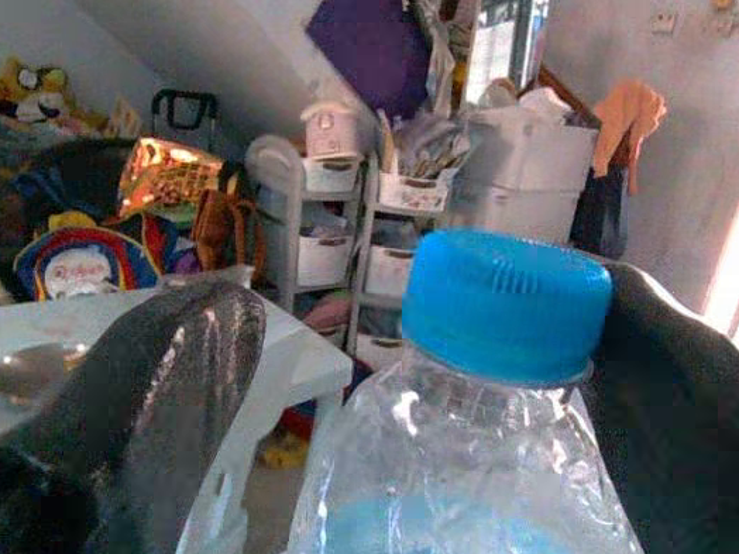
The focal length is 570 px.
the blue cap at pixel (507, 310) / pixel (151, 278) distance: 131.6 centimeters.
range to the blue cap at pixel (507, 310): 7.9 centimeters.
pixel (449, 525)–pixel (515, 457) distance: 1.8 centimeters.
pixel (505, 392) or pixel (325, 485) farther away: Pixel (325, 485).
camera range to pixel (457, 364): 8.5 centimeters.
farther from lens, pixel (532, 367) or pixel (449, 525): Pixel (449, 525).
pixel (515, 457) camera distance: 10.0 centimeters.
